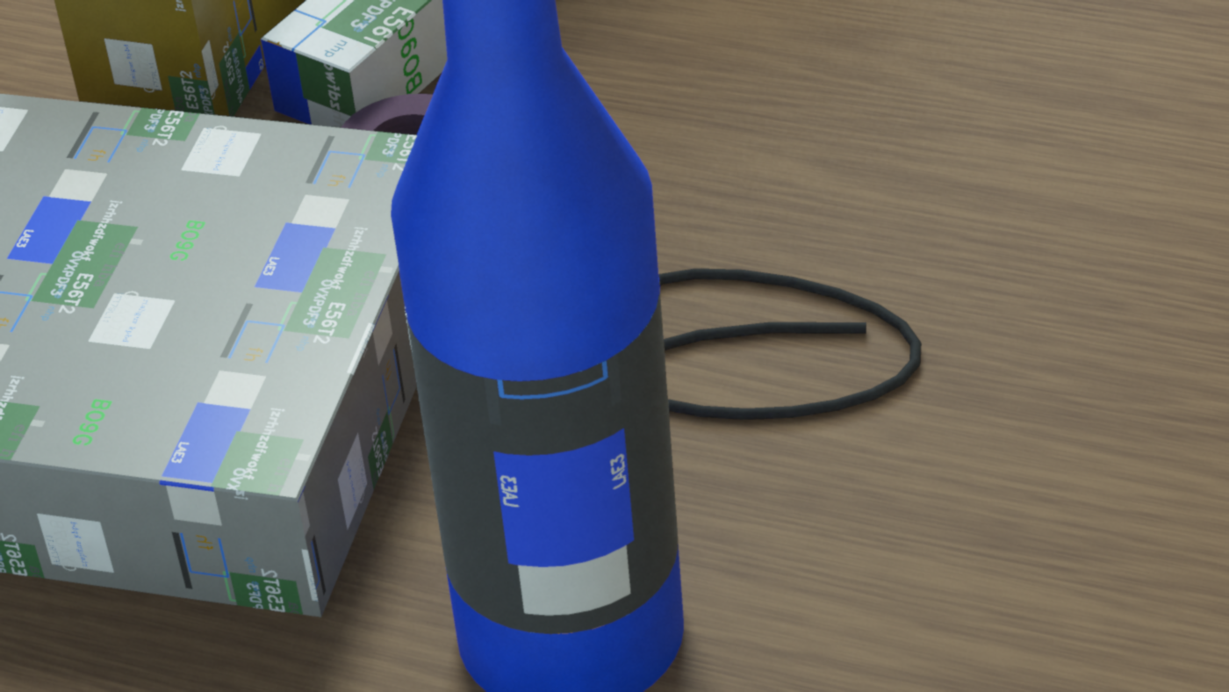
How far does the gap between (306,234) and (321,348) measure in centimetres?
6.1

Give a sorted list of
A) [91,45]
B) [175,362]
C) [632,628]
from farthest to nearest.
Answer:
[91,45] > [175,362] > [632,628]

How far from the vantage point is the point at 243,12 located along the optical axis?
1.148m

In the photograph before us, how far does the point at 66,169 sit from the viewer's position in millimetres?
1044

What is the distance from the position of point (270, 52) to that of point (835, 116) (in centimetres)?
22.8

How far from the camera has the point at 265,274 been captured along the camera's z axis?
3.256ft

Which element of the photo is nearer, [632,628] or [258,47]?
[632,628]

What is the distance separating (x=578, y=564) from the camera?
2.833 ft

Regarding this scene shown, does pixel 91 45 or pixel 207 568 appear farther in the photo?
pixel 91 45

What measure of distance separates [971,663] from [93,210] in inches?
14.12

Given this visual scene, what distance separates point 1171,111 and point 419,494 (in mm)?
349

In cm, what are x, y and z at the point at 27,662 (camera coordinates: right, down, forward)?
(-19.7, 10.6, 94.3)

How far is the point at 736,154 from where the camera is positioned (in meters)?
1.115

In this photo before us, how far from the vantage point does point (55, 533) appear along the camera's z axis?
37.47 inches

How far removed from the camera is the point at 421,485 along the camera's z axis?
0.992 meters

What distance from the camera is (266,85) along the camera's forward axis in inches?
46.01

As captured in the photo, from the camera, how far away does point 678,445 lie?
99.8 cm

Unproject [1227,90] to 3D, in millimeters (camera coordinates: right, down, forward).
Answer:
(245, -102, 1125)

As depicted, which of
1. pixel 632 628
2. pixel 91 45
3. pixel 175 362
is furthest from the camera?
pixel 91 45

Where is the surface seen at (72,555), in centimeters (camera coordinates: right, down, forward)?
(-18.4, 7.1, 95.8)

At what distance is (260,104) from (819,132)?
9.10 inches

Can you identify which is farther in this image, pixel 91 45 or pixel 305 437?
pixel 91 45

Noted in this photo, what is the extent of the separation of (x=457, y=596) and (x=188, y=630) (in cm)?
10.6
